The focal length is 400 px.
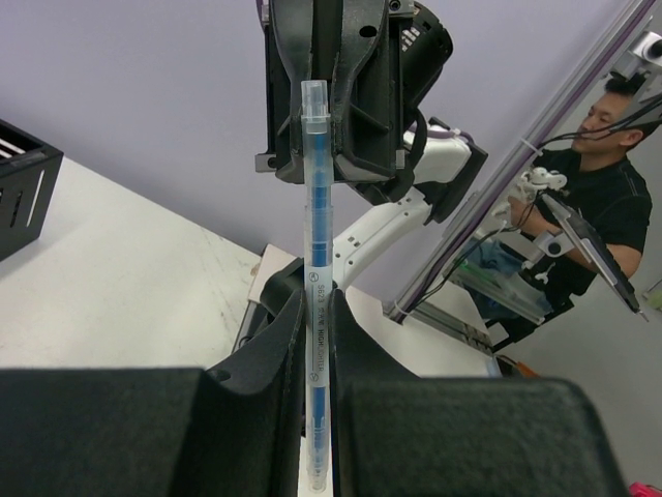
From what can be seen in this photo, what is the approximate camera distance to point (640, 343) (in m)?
2.16

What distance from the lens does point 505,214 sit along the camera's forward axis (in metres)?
0.79

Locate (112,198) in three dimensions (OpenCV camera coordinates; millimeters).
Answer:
(-377, -89, 670)

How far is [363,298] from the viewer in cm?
84.1

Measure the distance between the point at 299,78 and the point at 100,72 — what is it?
682mm

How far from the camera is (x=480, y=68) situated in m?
0.66

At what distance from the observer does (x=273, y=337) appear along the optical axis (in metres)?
0.10

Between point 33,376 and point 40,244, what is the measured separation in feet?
1.94

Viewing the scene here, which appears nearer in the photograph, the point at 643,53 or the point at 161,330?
the point at 161,330

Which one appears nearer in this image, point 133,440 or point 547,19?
point 133,440

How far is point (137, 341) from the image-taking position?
0.47 meters

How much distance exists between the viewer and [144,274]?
22.27 inches

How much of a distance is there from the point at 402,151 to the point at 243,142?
1.853 feet

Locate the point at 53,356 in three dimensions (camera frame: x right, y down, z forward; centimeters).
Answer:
(-28.7, 10.6, 40.3)

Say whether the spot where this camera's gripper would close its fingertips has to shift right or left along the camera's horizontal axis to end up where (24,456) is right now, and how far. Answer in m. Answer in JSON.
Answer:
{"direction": "left", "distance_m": 0.016}

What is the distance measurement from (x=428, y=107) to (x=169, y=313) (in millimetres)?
525

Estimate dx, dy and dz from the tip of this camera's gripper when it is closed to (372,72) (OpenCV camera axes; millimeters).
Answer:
(25, -111, 47)

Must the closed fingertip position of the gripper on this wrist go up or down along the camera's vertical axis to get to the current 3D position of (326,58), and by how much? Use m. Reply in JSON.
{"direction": "up", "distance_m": 0.104}

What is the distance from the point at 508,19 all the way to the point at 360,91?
0.58m

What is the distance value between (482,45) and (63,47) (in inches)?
26.98

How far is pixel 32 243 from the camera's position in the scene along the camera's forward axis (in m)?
0.50

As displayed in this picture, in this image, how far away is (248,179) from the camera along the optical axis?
751 millimetres

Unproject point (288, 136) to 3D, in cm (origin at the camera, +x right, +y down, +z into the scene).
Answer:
(-2.4, -5.6, 19.6)

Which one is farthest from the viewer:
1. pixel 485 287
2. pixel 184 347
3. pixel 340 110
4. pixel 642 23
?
pixel 485 287

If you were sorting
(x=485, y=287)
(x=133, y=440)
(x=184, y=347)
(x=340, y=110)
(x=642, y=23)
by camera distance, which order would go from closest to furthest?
(x=133, y=440), (x=340, y=110), (x=184, y=347), (x=642, y=23), (x=485, y=287)

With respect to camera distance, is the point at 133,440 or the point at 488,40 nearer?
the point at 133,440

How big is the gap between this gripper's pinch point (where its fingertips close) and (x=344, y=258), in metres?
0.36
